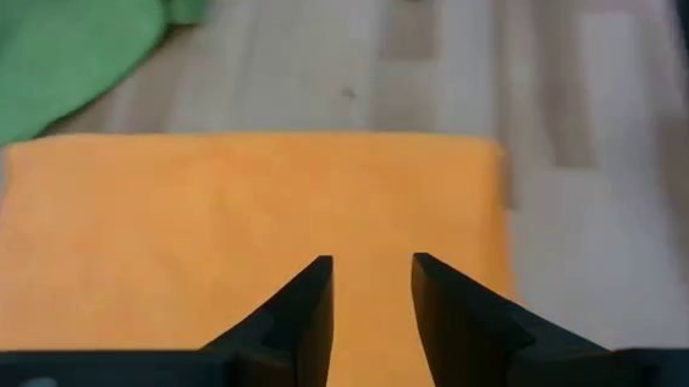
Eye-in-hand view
Need to know the nearer one: pixel column 448, row 336 or pixel column 166, row 173. Tell me briefly. Pixel column 448, row 336.
I'd like to know which is nearer the camera: pixel column 17, row 34 or pixel column 489, row 302. Answer in a sentence. Pixel column 489, row 302 is closer to the camera.
Please report how much more distance separates the camera from pixel column 131, row 3 than from pixel column 117, row 189. (in millimetres) Tell me briefly. Around 56 mm deeper.
